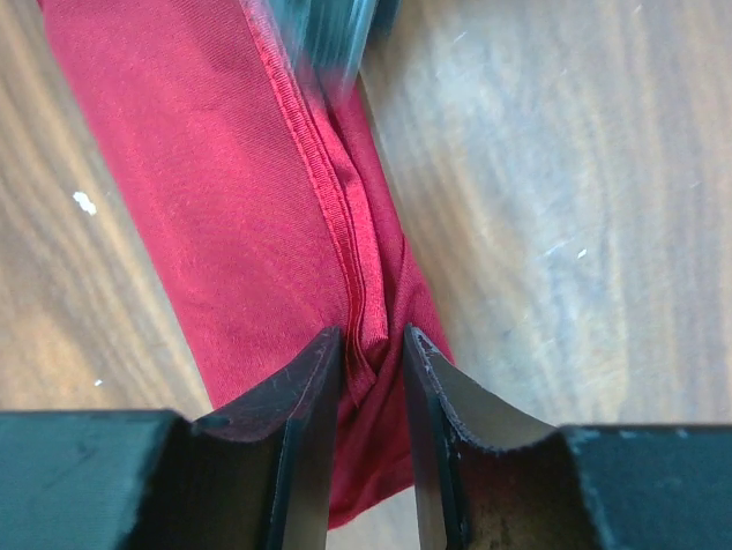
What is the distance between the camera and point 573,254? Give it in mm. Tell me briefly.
From the lens, point 573,254 is about 143 mm away.
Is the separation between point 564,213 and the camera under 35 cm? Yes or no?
Yes
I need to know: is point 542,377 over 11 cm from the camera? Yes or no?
Yes
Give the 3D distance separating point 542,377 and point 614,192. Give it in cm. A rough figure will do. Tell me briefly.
As the crow flies, point 542,377 to point 614,192 is 6 cm.
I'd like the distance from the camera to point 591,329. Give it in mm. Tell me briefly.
In this image, the depth of point 591,329 is roughly 148 mm.
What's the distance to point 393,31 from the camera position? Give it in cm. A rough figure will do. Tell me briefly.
Point 393,31 lies at roughly 14 cm from the camera.
